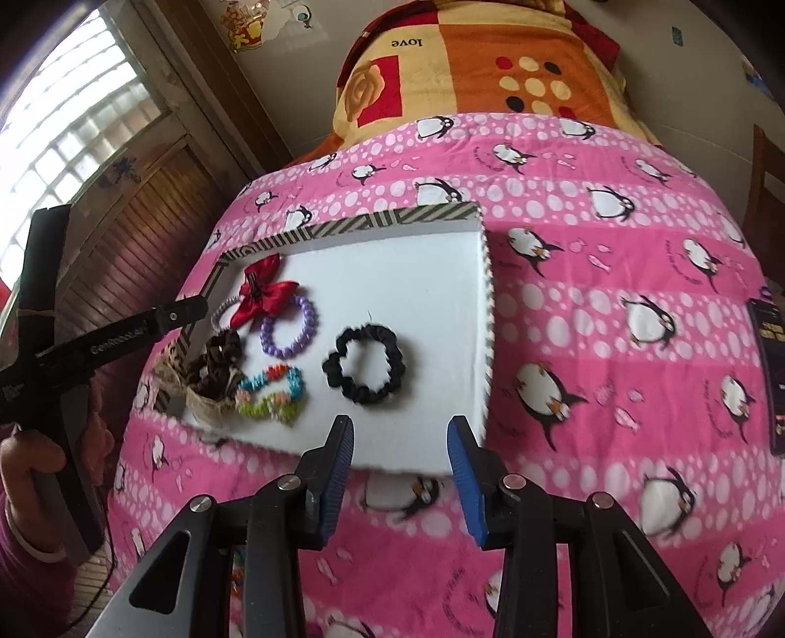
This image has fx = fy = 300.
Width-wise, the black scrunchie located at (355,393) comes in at 6 centimeters.
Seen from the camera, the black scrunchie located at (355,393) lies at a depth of 22 centimeters.
